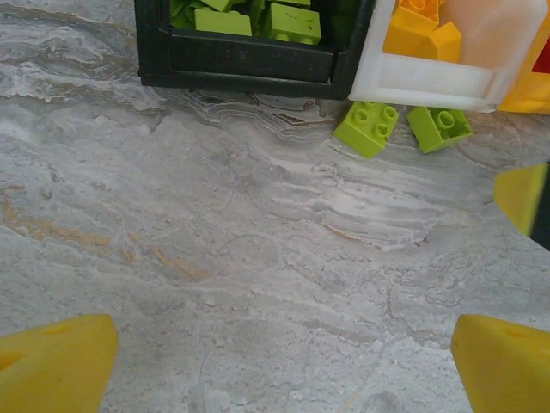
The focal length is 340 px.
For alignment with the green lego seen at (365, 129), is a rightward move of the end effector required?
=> yes
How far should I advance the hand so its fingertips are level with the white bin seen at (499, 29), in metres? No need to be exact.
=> About 0.19 metres along the axis.
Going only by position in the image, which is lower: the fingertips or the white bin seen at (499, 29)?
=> In the image, the fingertips appear lower than the white bin seen at (499, 29).
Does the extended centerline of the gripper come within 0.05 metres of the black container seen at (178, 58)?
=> no
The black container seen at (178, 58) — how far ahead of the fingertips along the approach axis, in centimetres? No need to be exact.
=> Approx. 12 centimetres.
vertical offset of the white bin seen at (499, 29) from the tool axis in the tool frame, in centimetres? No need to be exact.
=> Move the gripper 8 centimetres up.
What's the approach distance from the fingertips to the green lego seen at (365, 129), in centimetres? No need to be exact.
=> That'd be 15 centimetres.
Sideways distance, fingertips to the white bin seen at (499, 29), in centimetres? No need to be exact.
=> Something like 15 centimetres right.
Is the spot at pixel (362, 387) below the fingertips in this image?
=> Yes.
